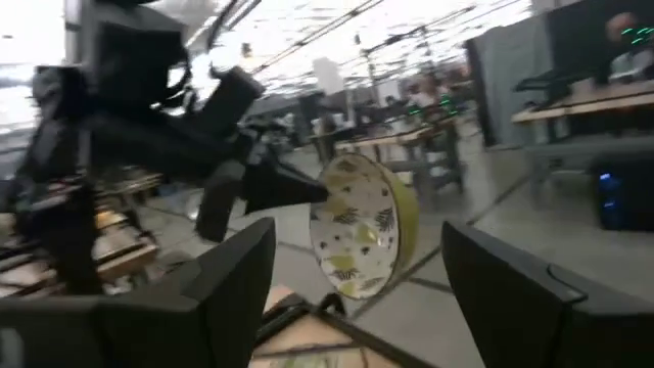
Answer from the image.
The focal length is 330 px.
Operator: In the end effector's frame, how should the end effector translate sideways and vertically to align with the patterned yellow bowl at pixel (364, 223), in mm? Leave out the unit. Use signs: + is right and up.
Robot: [24, -91]
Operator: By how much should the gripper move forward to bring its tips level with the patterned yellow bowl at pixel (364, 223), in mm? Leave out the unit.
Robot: 188
